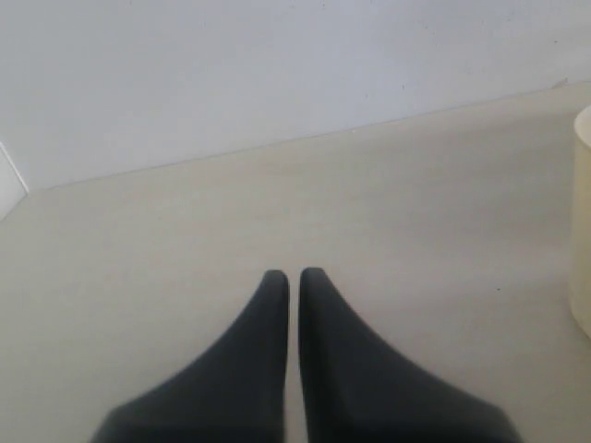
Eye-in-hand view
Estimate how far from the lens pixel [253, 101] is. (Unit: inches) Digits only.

26.1

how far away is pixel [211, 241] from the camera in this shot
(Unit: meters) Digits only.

0.503

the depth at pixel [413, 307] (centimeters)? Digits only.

36.2

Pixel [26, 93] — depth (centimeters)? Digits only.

65.1

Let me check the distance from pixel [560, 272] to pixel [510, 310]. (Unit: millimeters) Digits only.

57

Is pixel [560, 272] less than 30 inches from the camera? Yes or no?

Yes.

